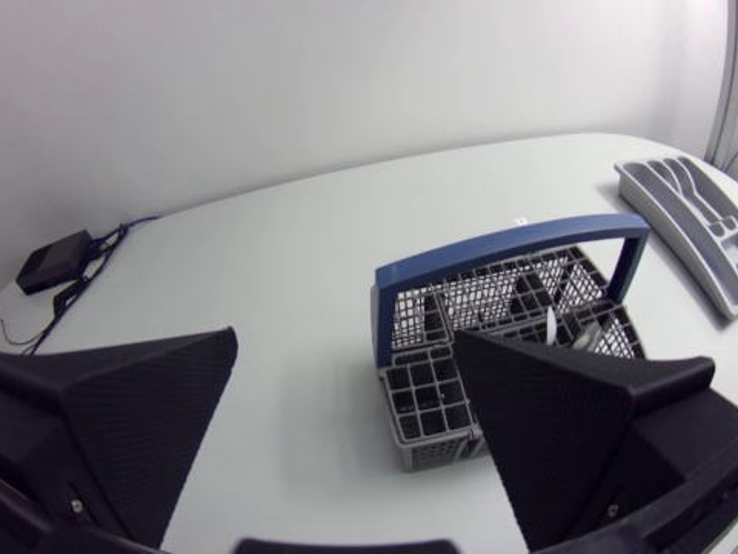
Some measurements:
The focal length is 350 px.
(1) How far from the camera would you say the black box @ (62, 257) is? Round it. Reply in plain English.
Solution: The black box @ (62, 257) has a depth from the camera of 22 inches.
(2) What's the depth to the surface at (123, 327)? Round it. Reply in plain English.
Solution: Along the camera's viewing axis, the surface at (123, 327) is 18 inches out.
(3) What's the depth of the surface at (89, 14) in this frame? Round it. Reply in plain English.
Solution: Looking through the camera, the surface at (89, 14) is about 13 inches away.
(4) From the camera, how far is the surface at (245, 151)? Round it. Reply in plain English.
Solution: The distance between the lens and the surface at (245, 151) is 25 inches.
